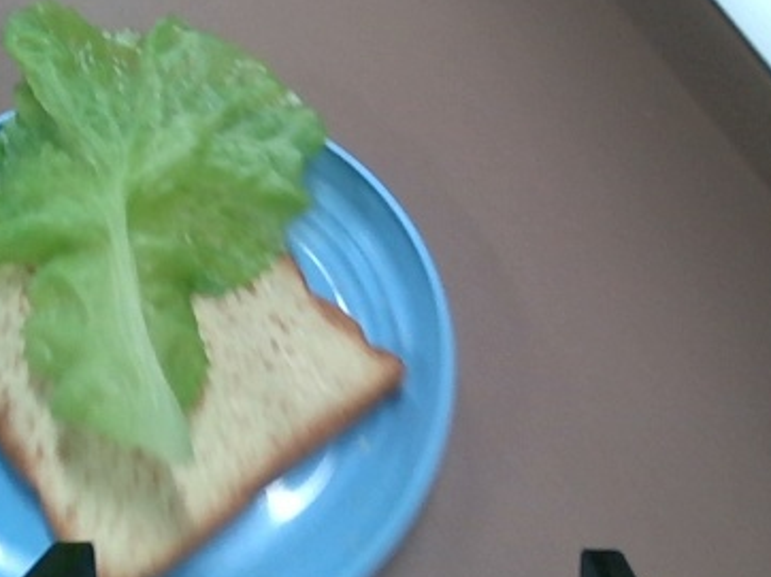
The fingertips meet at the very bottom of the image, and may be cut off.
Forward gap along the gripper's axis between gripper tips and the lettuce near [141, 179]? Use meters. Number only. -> 0.096
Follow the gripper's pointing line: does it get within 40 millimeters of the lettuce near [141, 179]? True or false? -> false
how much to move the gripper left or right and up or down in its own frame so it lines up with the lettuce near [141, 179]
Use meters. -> left by 0.067 / up by 0.076
